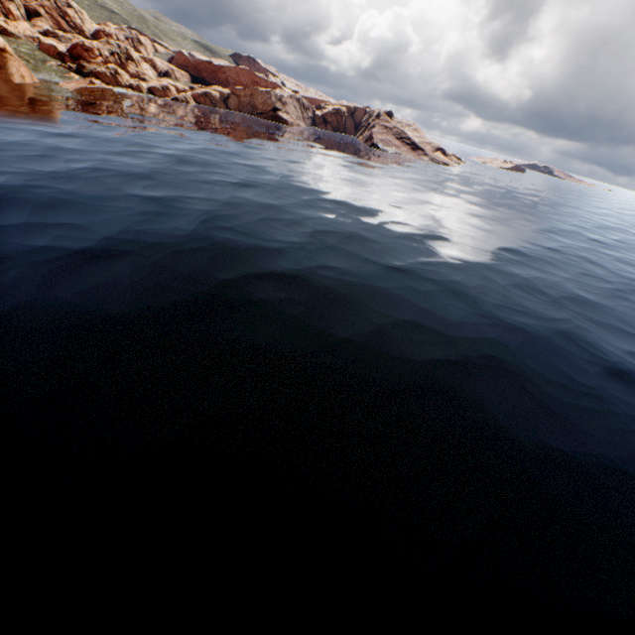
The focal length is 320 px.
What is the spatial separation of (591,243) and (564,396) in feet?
153

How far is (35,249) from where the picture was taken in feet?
51.1

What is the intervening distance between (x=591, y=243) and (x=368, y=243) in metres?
43.0

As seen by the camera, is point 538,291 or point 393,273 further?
point 538,291

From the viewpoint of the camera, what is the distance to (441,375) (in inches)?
566

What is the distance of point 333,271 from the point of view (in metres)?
20.7

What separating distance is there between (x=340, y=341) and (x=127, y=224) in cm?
1555

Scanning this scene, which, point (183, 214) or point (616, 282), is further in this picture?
point (616, 282)

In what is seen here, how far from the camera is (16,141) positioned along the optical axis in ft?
93.7

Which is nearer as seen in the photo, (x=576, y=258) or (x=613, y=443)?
(x=613, y=443)

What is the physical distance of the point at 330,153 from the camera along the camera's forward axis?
67.5 metres

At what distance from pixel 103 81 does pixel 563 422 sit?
105150 mm

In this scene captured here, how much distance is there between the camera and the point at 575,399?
1509 cm

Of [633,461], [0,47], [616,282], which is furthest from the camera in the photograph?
[0,47]

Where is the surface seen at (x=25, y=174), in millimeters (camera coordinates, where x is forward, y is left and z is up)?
(22844, 21023, 10315)

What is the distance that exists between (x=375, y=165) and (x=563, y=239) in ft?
125

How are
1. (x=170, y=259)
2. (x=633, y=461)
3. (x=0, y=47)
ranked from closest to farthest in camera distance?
(x=633, y=461), (x=170, y=259), (x=0, y=47)

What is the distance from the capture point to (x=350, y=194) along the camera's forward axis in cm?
3972

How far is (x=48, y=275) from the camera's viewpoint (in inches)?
558

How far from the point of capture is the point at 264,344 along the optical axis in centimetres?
1347

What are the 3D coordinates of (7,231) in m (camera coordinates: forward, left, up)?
(16.34, 15.96, 4.42)

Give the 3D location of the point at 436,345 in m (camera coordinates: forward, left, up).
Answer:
(16.23, -6.06, -1.45)

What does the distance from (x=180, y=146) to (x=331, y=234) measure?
28.8 m
